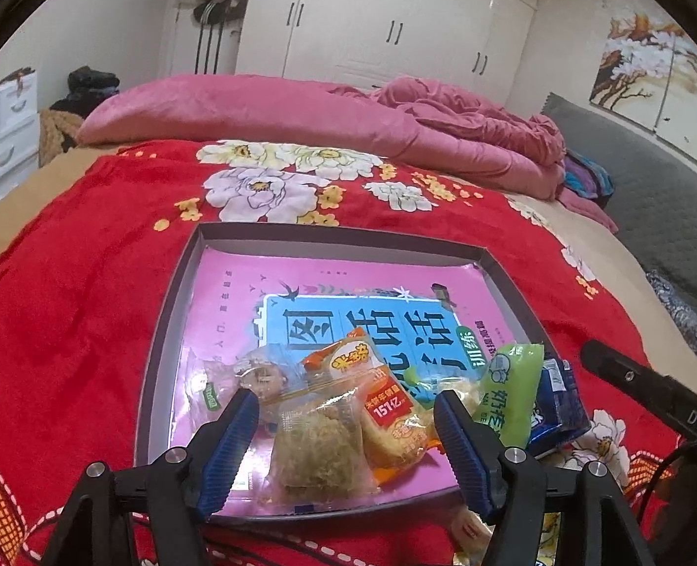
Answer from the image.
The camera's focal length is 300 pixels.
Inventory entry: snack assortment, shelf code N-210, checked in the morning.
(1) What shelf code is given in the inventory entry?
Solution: N-210
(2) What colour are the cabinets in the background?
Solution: The cabinets are white.
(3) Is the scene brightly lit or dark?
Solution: The scene is fairly well lit with soft indoor light.
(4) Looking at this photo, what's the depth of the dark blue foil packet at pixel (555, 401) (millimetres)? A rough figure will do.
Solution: 148 mm
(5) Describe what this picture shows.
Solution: A robot gripper is held over a shallow box of packaged snacks resting on a floral bed cover, with bedding and white cabinets behind it.
